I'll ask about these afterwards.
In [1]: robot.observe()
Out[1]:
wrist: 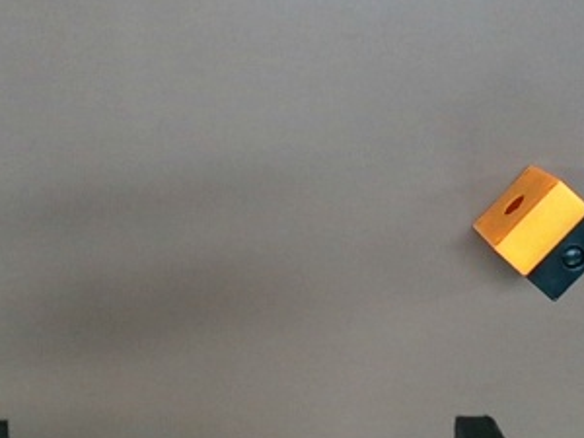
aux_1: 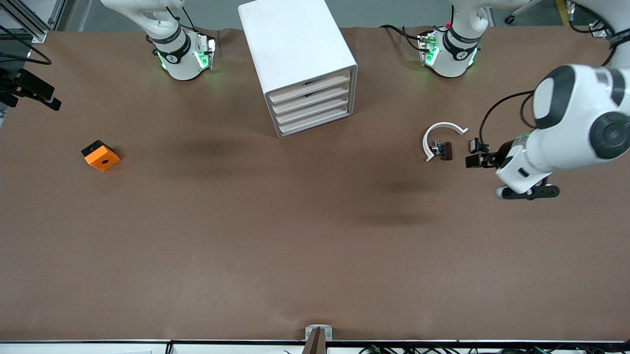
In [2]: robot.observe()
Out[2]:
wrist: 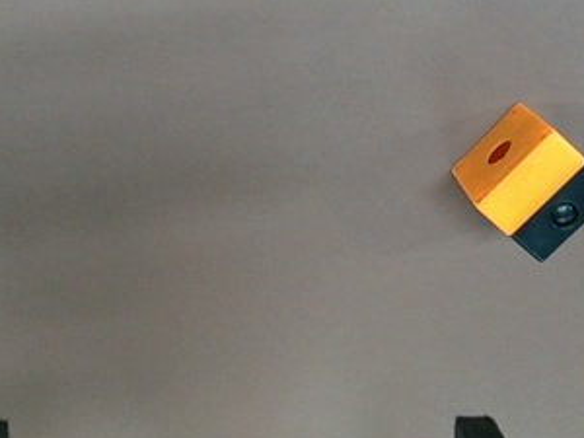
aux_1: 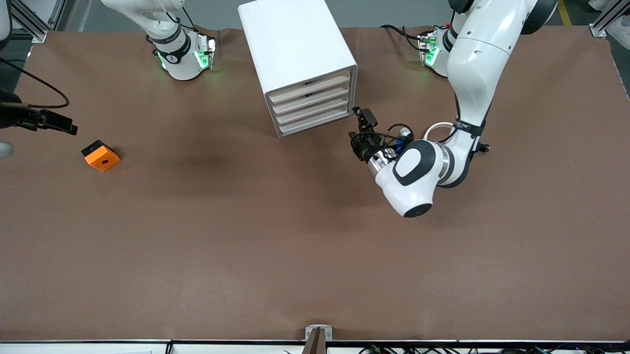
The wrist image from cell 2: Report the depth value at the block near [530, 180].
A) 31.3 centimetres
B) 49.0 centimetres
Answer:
B)
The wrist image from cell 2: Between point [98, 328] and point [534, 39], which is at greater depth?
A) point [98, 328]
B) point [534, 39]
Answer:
A)
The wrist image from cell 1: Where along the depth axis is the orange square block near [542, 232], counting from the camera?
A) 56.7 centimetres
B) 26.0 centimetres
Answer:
A)
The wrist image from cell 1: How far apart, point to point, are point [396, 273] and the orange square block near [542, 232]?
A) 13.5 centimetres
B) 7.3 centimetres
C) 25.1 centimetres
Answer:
A)
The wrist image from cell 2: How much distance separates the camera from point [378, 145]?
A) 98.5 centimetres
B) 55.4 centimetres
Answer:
B)
